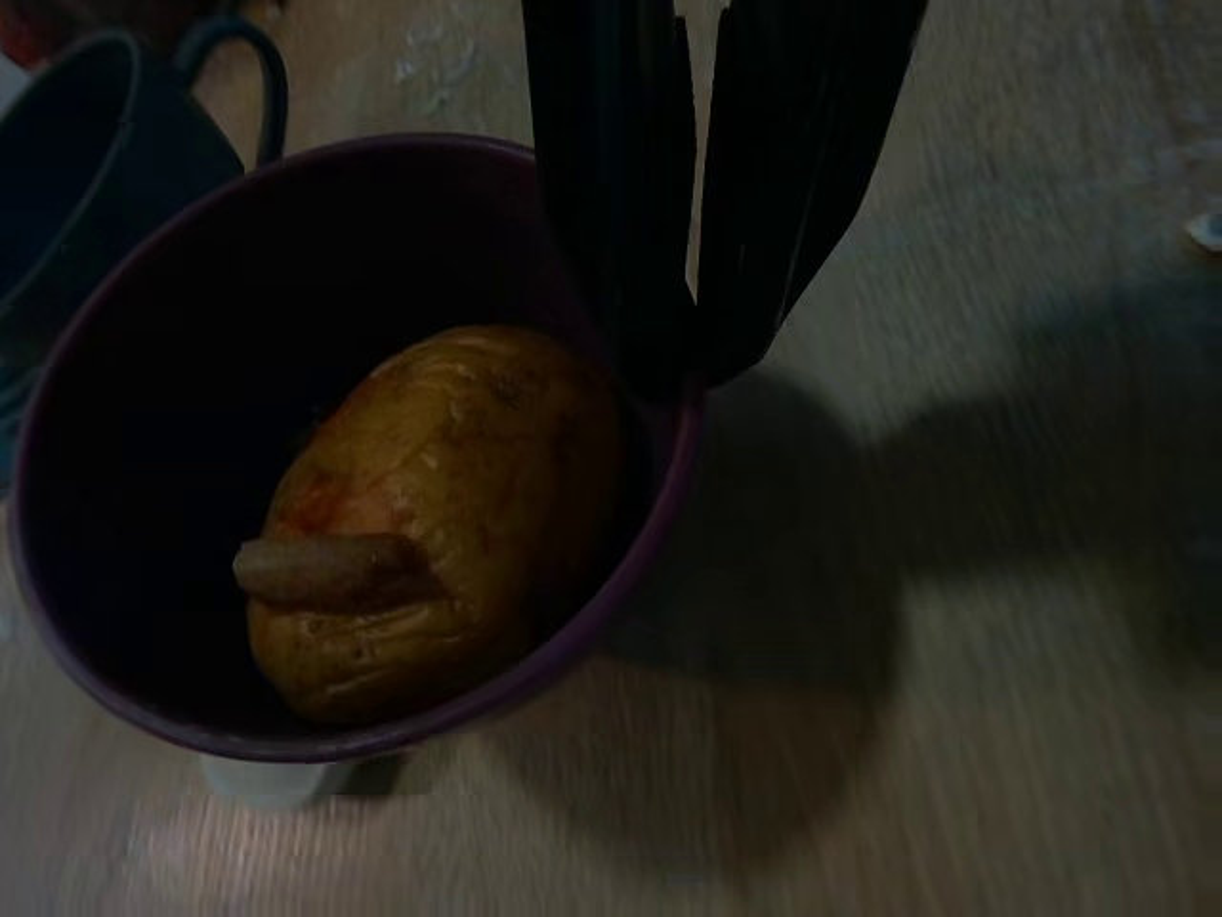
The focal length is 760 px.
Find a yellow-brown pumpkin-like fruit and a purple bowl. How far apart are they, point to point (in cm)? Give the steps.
Yellow-brown pumpkin-like fruit: pixel (430, 537), depth: about 10.2 cm
Purple bowl: pixel (115, 633), depth: about 10.3 cm
Offset in the image plane: about 4.6 cm
Depth offset = 10.3 - 10.2 = 0.1 cm
Total distance = sqrt(offset in the image plane^2 + depth offset^2) = sqrt(4.6^2 + 0.1^2) = 4.6 cm
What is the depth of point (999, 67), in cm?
15.0
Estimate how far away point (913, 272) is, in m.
0.141
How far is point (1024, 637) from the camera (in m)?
0.111
